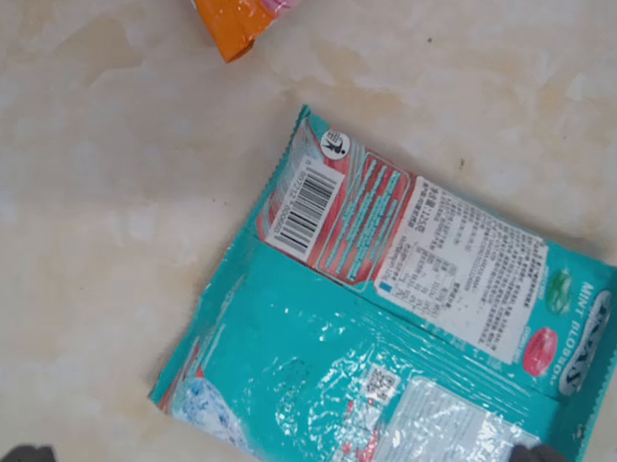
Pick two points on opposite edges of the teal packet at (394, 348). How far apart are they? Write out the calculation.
True size: about 15.2 cm
Edges: (219, 266), (586, 439)
Size in pixels = sqrt((586 - 219)^2 + (439 - 266)^2) = 406 px
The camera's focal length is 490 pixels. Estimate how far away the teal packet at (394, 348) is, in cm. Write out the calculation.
Distance = focal length * true size / size in pixels = 490 * 15.2 / 406 = 18.3 cm
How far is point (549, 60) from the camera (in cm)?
22.2
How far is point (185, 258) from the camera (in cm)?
21.6
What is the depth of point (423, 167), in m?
0.219
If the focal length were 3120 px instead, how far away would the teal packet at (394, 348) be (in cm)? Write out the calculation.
Distance = focal length * true size / size in pixels = 3120 * 15.2 / 406 = 116.8 cm
